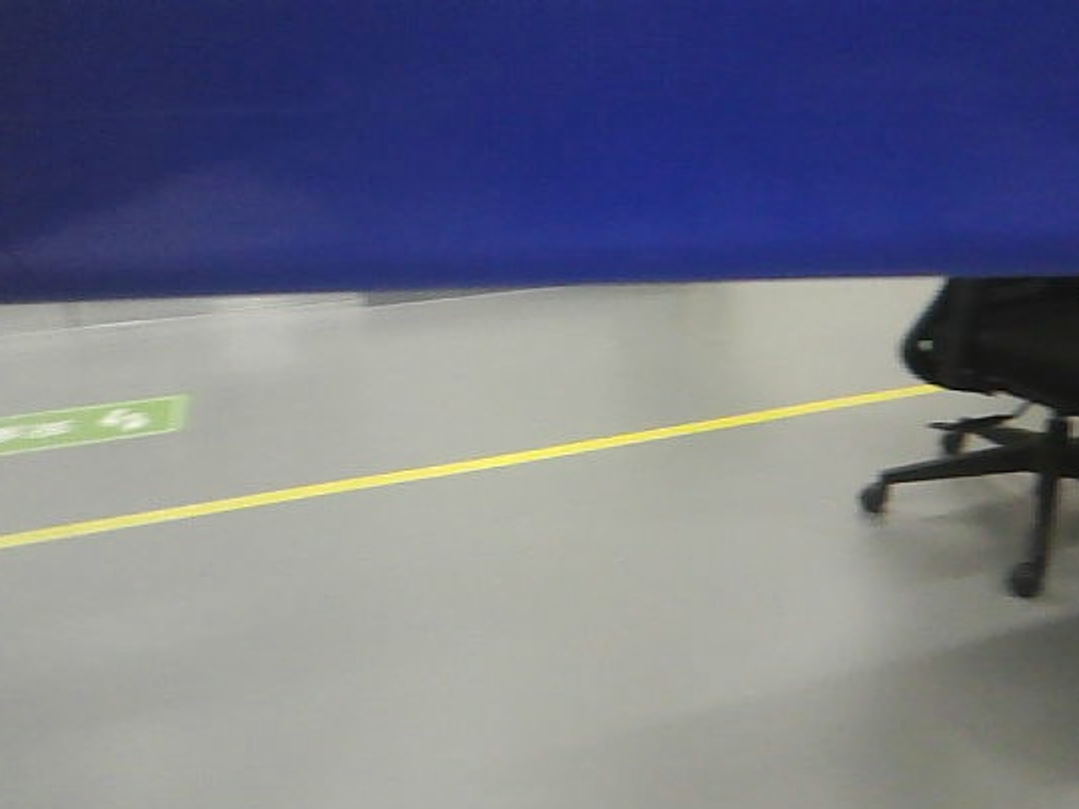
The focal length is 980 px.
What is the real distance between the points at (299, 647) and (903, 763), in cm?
98.5
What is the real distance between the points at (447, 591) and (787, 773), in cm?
73.0
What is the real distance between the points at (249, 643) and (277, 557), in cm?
31.4
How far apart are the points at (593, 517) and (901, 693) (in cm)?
77.0
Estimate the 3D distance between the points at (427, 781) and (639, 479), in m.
0.985
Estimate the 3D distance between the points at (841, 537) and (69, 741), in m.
1.359
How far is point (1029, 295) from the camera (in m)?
2.011
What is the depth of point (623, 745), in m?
1.427
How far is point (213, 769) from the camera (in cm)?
138.8
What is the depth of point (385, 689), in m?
1.540
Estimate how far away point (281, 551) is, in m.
1.967
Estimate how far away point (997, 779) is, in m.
1.341
